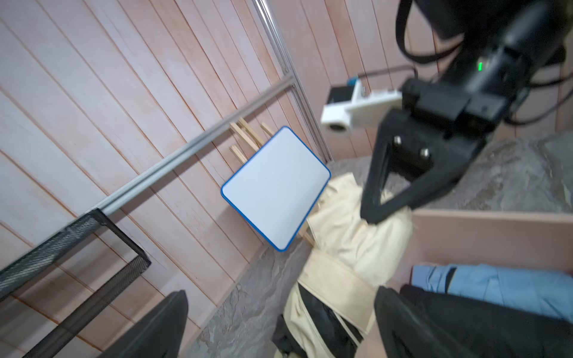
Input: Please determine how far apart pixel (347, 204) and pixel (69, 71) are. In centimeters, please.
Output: About 59.7 centimeters
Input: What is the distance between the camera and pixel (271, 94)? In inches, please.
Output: About 27.6 inches
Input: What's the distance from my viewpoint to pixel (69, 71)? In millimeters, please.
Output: About 413 millimeters
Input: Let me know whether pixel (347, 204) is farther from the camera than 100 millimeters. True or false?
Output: True
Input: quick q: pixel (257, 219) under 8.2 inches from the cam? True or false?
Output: False
